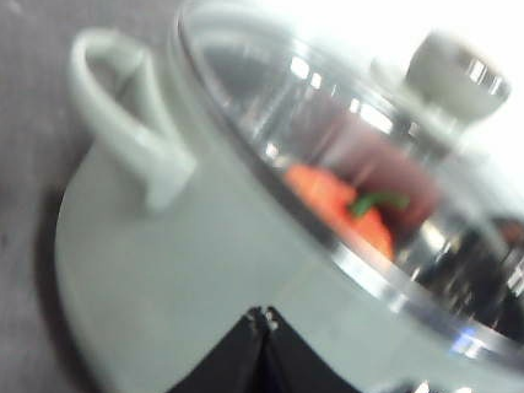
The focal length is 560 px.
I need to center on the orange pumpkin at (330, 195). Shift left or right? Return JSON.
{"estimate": "right"}
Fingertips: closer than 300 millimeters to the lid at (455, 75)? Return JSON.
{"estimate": true}
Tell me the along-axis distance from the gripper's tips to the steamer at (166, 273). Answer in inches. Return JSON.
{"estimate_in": 2.9}
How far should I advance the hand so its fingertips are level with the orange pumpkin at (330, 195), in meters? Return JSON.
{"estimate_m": 0.193}
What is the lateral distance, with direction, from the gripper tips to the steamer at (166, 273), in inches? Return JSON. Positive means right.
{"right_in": -1.4}
